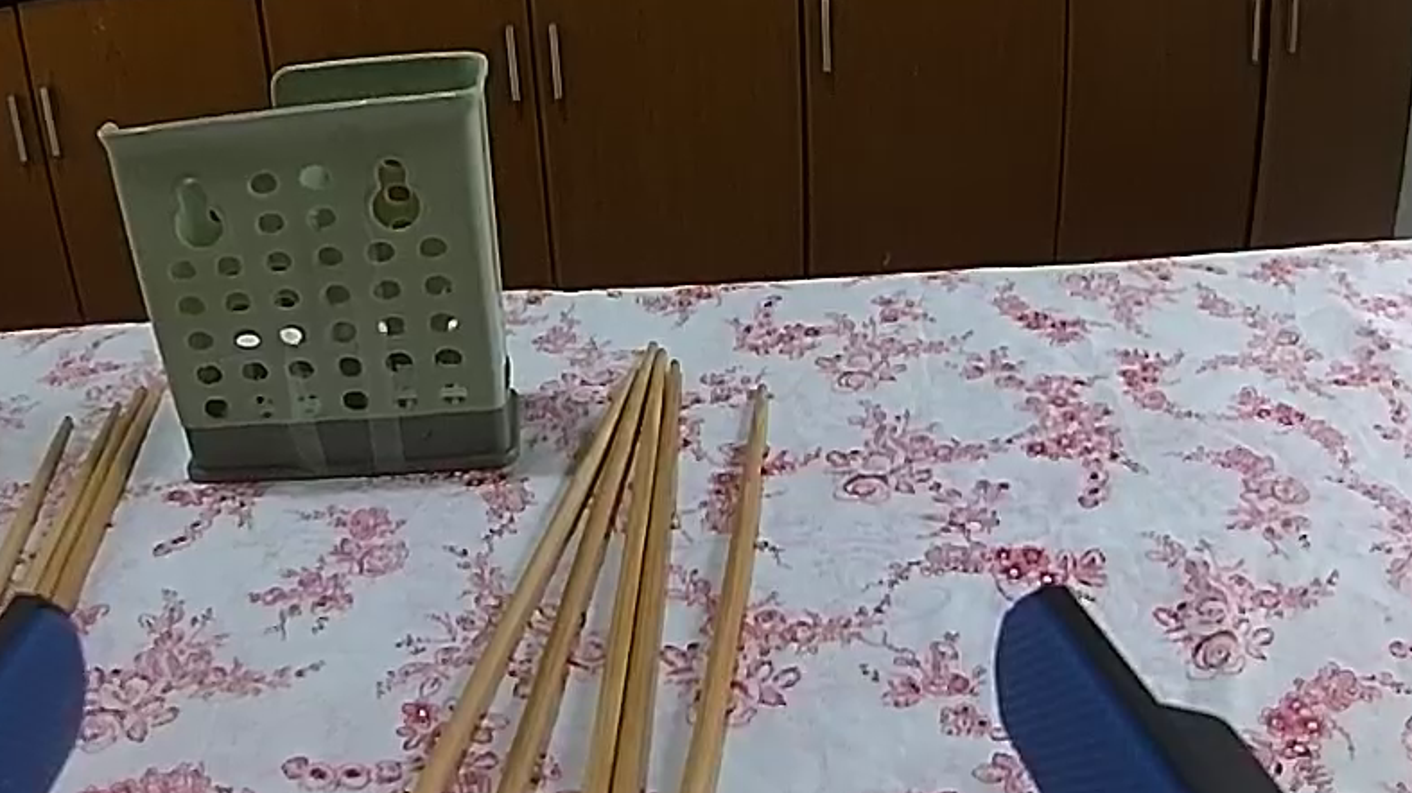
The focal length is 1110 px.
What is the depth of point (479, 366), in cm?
39.3
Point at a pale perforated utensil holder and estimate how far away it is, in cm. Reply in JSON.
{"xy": [314, 243], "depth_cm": 36.9}
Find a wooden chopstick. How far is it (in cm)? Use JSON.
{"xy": [743, 526], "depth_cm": 35.4}
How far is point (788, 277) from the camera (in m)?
1.633
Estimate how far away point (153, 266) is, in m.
0.373
